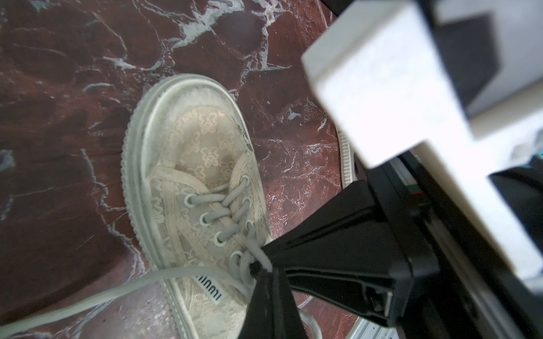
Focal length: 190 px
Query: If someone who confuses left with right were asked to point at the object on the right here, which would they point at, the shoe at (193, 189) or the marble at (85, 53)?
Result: The marble
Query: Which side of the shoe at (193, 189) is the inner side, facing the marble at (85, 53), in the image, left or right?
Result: Left
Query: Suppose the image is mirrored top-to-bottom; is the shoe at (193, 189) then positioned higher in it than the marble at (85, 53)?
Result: Yes
